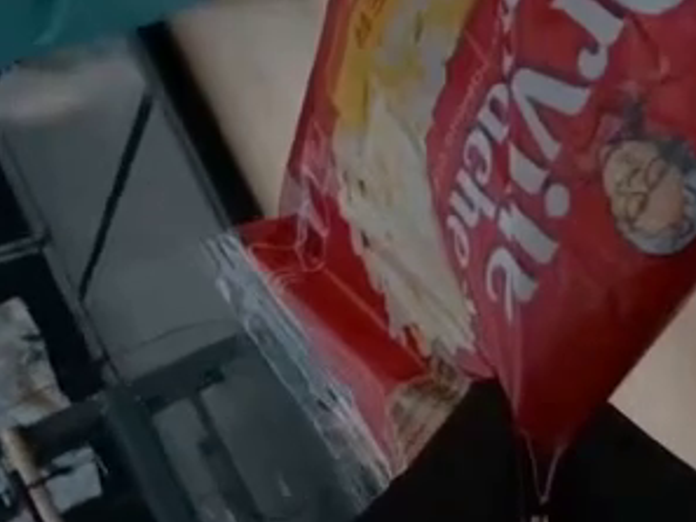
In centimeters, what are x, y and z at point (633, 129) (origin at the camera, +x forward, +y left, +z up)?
(7.0, -2.7, 1.3)

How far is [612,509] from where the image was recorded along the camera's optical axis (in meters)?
0.07

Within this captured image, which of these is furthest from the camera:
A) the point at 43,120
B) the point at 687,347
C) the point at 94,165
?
the point at 43,120

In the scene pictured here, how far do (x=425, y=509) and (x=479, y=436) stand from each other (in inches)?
0.72

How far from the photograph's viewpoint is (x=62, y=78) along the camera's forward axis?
357.3 centimetres

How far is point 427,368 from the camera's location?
4.56 inches

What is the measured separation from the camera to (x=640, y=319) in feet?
0.24

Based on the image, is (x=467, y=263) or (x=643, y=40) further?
(x=467, y=263)

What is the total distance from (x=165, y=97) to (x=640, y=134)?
382mm

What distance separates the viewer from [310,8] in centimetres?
30.9

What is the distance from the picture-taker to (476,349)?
0.10 m

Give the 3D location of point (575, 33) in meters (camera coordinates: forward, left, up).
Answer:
(0.074, -0.023, 0.023)

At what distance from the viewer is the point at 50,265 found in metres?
4.74

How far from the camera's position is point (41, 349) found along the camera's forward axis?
457.0cm

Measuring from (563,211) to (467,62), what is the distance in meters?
0.03

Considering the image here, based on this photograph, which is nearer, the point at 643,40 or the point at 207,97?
the point at 643,40

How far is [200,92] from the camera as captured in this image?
1.383 ft

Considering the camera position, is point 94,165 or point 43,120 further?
point 43,120

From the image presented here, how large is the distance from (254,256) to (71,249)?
4.51m

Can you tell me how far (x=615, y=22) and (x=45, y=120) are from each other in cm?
423.2

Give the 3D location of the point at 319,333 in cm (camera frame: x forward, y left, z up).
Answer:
(13.1, 0.4, -1.2)

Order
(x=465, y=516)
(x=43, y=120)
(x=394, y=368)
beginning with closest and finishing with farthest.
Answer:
1. (x=465, y=516)
2. (x=394, y=368)
3. (x=43, y=120)
